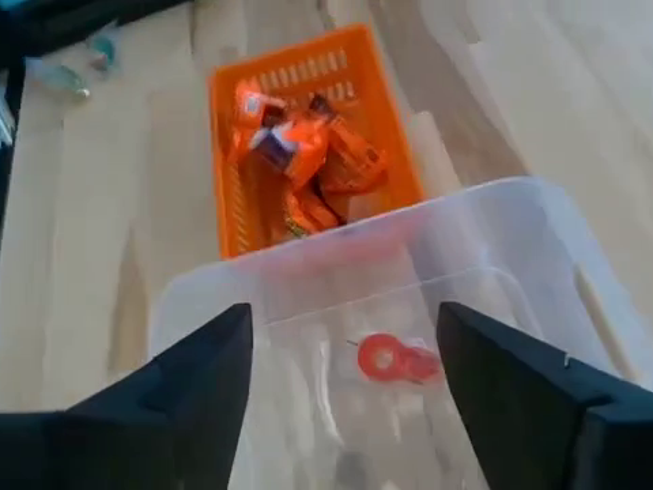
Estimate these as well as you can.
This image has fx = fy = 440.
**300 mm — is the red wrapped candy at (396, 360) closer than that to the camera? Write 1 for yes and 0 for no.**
1

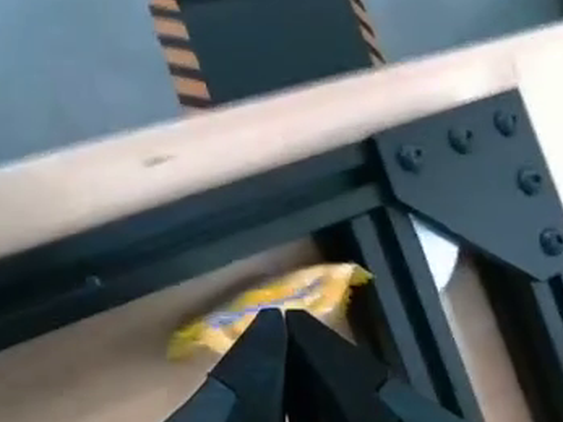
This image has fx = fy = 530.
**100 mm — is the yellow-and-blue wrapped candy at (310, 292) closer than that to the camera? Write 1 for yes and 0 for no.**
0

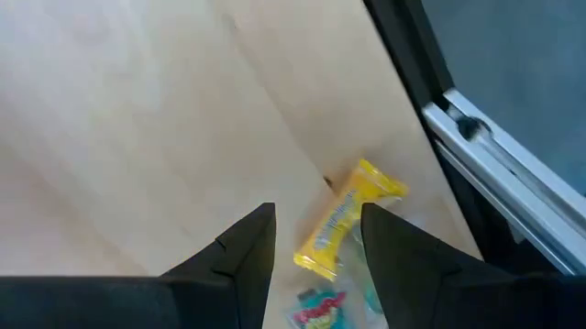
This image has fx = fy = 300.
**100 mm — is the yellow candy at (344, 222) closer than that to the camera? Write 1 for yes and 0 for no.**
0

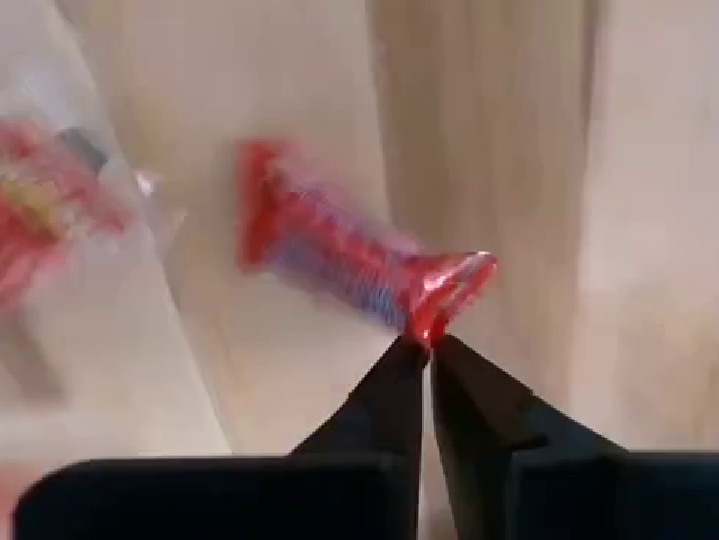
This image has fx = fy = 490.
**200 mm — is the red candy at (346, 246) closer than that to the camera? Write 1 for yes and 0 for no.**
1

